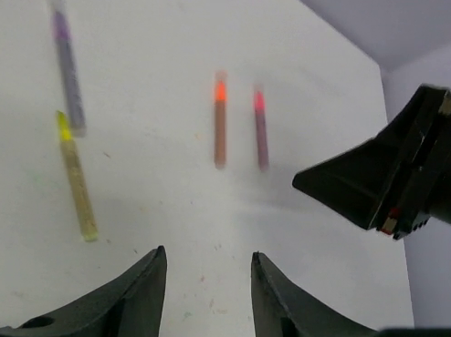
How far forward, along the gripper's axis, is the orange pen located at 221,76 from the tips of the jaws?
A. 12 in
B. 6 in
A. 12 in
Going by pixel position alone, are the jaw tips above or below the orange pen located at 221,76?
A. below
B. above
A. below
